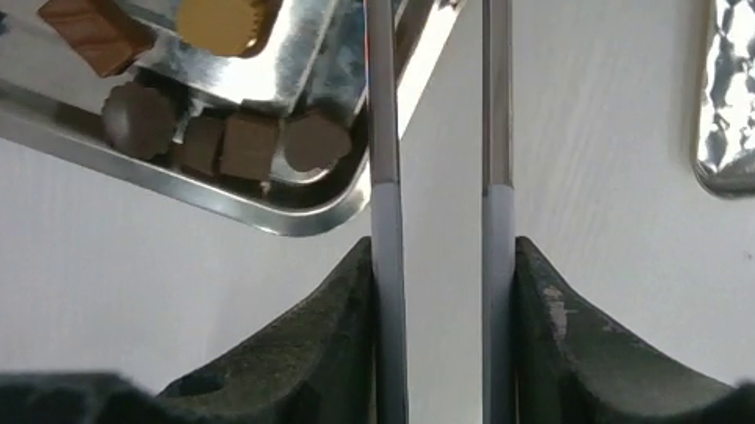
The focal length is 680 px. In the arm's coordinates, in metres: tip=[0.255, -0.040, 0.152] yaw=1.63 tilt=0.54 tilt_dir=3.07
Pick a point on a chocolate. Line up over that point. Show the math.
Chocolate: at (101, 32)
Going straight down, the gripper lands at: (424, 97)
Error right in the picture ≈ -0.117 m
Error up in the picture ≈ 0.031 m
Picture right, in the arm's axes = (cos(yaw), sin(yaw)) = (cos(1.63), sin(1.63)) = (-0.059, 0.998)
Picture up, in the arm's axes = (-sin(yaw), cos(yaw)) = (-0.998, -0.059)
Move = error right * picture right + error up * picture up = -0.117 * (-0.059, 0.998) + 0.031 * (-0.998, -0.059) = (-0.024, -0.119) m
Target = tip + move = (0.255, -0.040) + (-0.024, -0.119) = (0.231, -0.159) m
Length of the move = sqrt((-0.024)^2 + (-0.119)^2) = 0.121 m
Lined up before moving (within 0.02 m)? 0.121 >= 0.02, so no
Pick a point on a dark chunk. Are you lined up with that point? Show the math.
Dark chunk: at (252, 130)
Going straight down, the gripper lands at: (424, 97)
Error right in the picture ≈ -0.068 m
Error up in the picture ≈ -0.009 m
Picture right, in the arm's axes = (cos(yaw), sin(yaw)) = (cos(1.63), sin(1.63)) = (-0.059, 0.998)
Picture up, in the arm's axes = (-sin(yaw), cos(yaw)) = (-0.998, -0.059)
Move = error right * picture right + error up * picture up = -0.068 * (-0.059, 0.998) + (-0.009) * (-0.998, -0.059) = (0.013, -0.067) m
Target = tip + move = (0.255, -0.040) + (0.013, -0.067) = (0.268, -0.107) m
Length of the move = sqrt(0.013^2 + (-0.067)^2) = 0.068 m
Lined up (within 0.02 m)? 0.068 >= 0.02, so no
